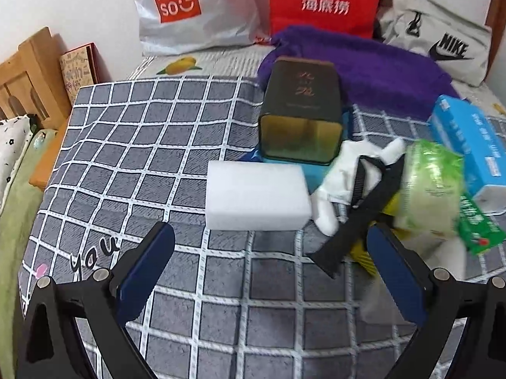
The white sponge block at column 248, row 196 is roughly 5.5 cm across.
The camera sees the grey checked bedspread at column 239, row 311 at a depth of 14.9 cm.
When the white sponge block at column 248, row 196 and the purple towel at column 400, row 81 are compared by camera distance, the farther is the purple towel.
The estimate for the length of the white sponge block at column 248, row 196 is 7.9 cm.
